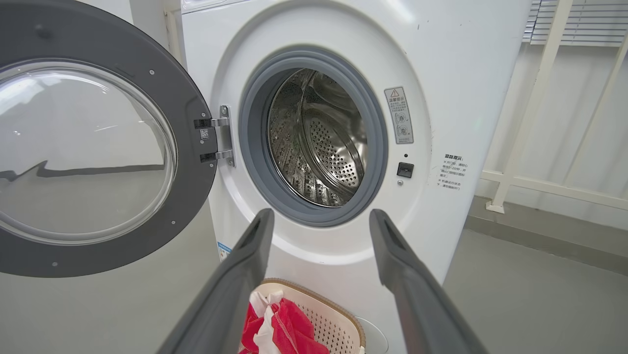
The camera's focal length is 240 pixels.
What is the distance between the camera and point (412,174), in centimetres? 36.7 centimetres from the camera.
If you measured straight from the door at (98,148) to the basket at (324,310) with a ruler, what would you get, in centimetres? Just about 53.7 centimetres.
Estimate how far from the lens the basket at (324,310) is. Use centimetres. It's 54.1 centimetres away.
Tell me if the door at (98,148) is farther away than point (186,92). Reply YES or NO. NO.
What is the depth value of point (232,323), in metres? Estimated at 0.065 metres.
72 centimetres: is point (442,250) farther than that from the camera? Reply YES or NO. NO.
